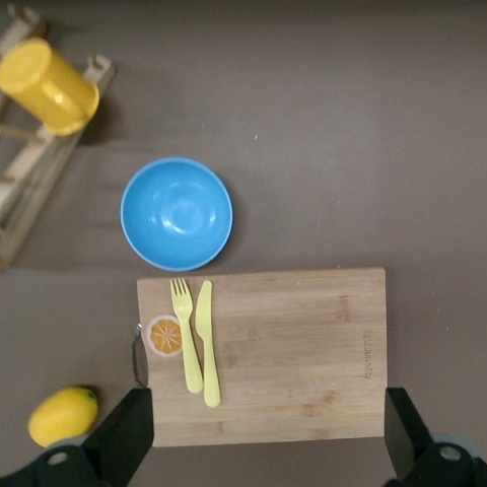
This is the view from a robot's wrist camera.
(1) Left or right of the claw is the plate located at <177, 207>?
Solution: left
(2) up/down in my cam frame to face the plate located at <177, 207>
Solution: up
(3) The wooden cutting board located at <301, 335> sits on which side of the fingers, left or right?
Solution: right
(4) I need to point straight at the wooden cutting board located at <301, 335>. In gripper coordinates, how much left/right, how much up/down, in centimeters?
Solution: 2.0 to the right, 8.6 down
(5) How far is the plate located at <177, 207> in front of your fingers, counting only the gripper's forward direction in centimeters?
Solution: 35.4
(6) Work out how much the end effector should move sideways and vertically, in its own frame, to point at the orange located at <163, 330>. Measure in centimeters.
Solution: 16.4 to the left, 7.8 down
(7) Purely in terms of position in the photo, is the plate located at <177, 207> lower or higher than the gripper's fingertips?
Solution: higher
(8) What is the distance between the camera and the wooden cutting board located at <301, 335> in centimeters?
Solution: 52.8
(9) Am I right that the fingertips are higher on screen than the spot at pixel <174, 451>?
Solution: yes
